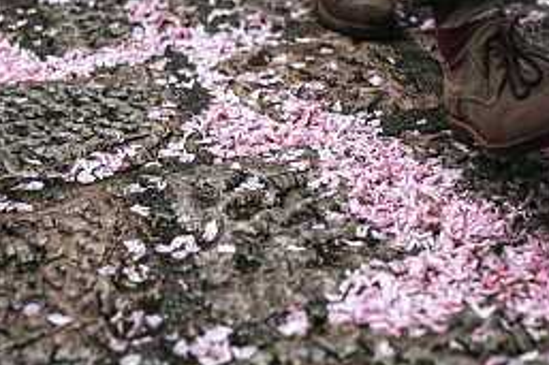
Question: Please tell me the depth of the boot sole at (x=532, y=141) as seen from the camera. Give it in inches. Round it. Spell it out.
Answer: forty-two inches

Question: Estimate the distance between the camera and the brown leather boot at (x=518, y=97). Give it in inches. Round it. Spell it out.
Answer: forty-three inches

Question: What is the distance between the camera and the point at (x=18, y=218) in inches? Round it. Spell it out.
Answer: forty-five inches

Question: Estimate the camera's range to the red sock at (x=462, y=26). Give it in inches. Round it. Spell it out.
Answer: forty-seven inches

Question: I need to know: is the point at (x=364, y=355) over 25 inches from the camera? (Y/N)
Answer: Y

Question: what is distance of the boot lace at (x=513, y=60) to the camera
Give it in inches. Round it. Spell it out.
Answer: forty-four inches

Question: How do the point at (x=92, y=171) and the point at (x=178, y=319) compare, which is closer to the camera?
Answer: the point at (x=178, y=319)

